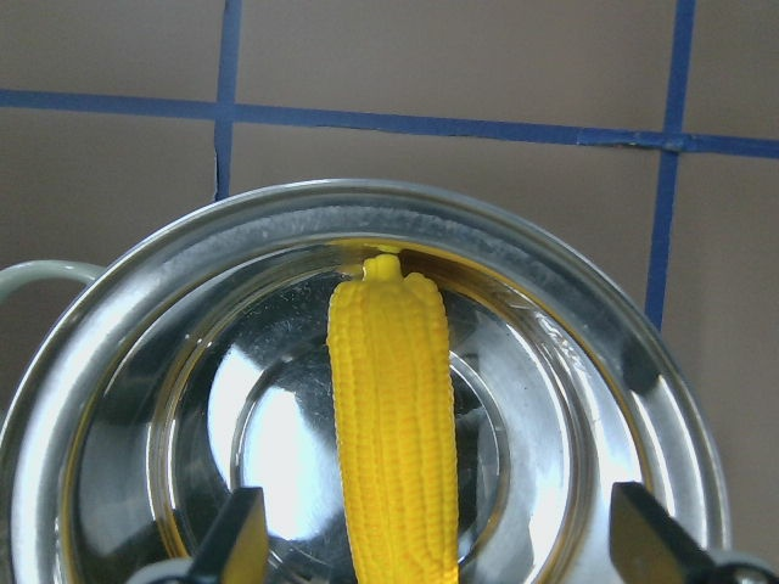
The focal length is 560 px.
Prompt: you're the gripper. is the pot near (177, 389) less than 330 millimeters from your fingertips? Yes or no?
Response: Yes.

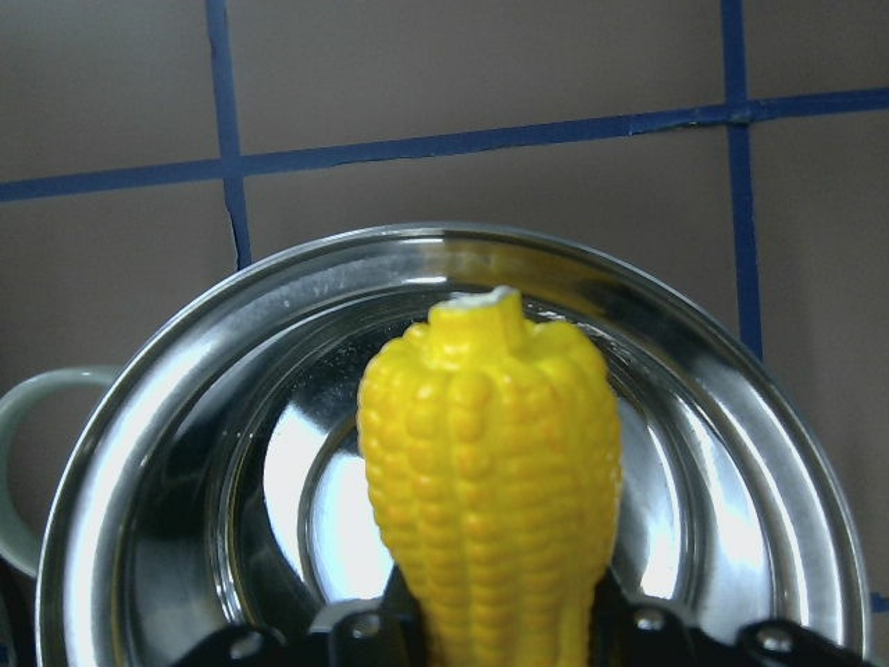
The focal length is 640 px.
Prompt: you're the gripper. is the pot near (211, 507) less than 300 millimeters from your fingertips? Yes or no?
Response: Yes.

